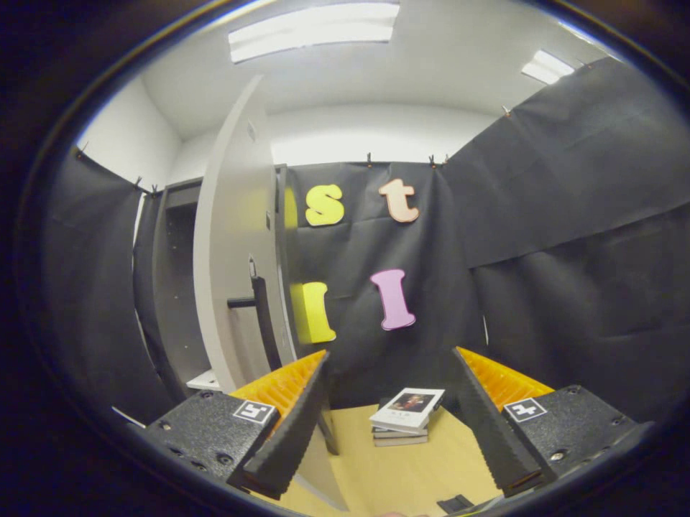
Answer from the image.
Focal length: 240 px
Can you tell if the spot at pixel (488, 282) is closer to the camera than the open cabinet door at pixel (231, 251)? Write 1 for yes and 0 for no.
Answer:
0
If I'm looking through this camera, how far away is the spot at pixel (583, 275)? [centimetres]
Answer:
38.3 cm
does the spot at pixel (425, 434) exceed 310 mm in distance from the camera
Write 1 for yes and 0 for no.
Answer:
1
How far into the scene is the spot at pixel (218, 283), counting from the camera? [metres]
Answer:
0.168 m
